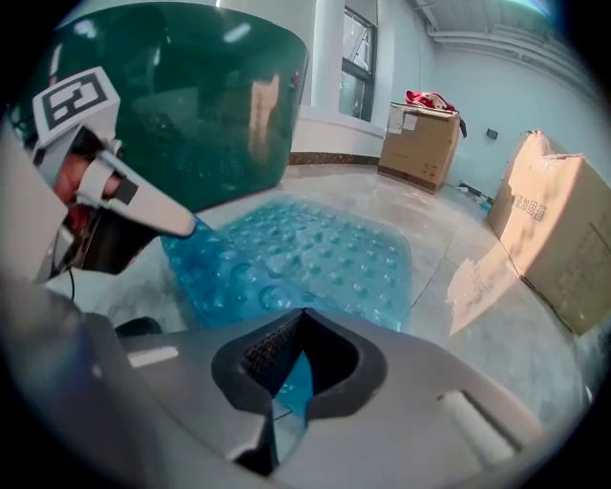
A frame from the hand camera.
Input: Along the viewing direction, how far away is the surface at (356, 179), in millimeters?
Output: 765
Input: Along the viewing direction, how far away is the surface at (213, 224), in millimeters?
Output: 321
Input: Along the viewing direction, how far away is the surface at (333, 178), in millimeters?
Output: 730
